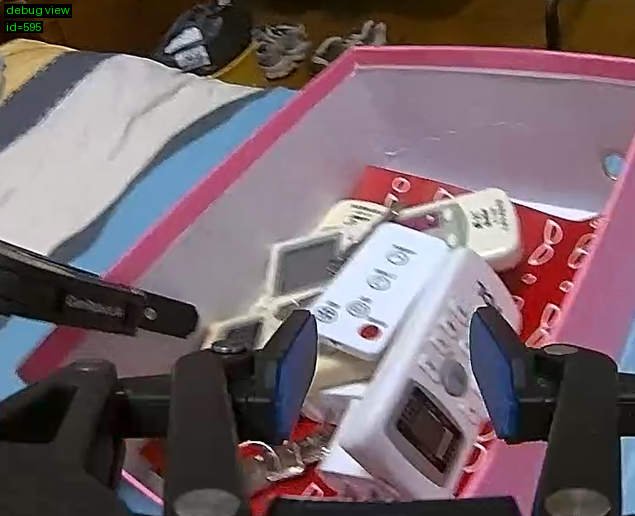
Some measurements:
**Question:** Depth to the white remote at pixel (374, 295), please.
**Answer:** The camera's distance to the white remote at pixel (374, 295) comes out to 287 mm.

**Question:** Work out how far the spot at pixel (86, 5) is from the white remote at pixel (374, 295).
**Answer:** The distance from the spot at pixel (86, 5) to the white remote at pixel (374, 295) is 1037 mm.

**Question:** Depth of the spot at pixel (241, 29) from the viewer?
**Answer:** From the lens, the spot at pixel (241, 29) is about 1159 mm away.

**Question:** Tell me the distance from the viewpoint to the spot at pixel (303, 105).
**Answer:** Relative to the camera, the spot at pixel (303, 105) sits at a depth of 376 mm.

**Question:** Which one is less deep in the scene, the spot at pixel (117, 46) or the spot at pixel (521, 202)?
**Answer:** Of the spot at pixel (117, 46) and the spot at pixel (521, 202), the lower depth value goes to the spot at pixel (521, 202).

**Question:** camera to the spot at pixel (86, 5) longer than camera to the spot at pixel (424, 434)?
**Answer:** yes

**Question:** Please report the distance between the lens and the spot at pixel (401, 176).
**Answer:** Along the camera's viewing axis, the spot at pixel (401, 176) is 411 mm out.

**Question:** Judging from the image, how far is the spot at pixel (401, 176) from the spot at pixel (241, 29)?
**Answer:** As the crow flies, the spot at pixel (401, 176) to the spot at pixel (241, 29) is 867 mm.

